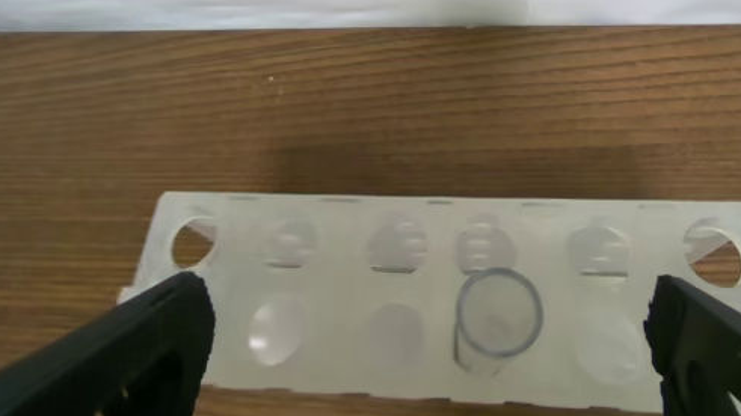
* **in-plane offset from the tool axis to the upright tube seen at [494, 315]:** 1.7 centimeters to the right; 2.8 centimeters down
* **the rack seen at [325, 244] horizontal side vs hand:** left
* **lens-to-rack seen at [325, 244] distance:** 14.3 centimeters
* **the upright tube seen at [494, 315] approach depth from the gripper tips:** 2.4 centimeters
